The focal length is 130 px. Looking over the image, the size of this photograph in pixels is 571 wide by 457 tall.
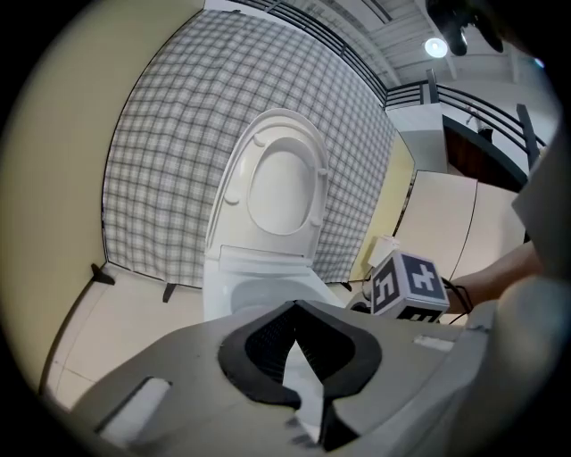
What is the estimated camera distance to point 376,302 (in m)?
0.128

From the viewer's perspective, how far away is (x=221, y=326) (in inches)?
2.40

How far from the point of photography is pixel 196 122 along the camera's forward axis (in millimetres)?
439

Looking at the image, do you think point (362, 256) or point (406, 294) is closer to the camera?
point (406, 294)

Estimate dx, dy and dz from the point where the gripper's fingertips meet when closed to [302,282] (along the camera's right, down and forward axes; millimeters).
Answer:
(41, 118, 300)

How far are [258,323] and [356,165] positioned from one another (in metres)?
1.084

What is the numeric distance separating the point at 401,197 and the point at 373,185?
0.679m

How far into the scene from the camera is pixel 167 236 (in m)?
0.527

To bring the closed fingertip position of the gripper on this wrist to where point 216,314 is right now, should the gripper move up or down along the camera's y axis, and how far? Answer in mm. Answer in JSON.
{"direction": "down", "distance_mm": 98}

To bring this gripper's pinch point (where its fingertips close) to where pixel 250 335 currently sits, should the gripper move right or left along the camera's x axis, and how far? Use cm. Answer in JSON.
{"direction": "left", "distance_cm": 2.6}

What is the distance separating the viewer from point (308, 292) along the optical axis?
0.394m

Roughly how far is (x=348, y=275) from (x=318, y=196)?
112.8 cm

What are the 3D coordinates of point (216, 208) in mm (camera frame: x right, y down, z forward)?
(-190, -55, 333)

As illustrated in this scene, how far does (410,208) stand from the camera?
1396mm

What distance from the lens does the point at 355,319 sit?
0.203 feet

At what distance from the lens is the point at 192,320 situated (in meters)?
0.502

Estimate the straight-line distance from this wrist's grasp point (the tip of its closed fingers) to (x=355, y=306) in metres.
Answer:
0.173

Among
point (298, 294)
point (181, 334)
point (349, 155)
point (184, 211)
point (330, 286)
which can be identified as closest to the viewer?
point (181, 334)

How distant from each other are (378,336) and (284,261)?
40.6 cm

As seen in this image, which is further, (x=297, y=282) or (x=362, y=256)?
(x=362, y=256)

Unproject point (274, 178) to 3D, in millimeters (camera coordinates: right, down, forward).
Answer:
(-46, -175, 445)

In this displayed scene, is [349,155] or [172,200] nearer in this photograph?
[172,200]

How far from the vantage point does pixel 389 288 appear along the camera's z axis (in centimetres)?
11.4

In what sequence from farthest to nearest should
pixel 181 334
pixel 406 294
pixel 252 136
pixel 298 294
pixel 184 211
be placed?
pixel 184 211 → pixel 298 294 → pixel 252 136 → pixel 406 294 → pixel 181 334

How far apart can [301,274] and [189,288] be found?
68.9cm

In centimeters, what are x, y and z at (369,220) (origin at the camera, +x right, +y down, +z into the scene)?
(77.7, -8.4, 115.9)

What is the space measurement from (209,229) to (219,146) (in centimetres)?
41.6
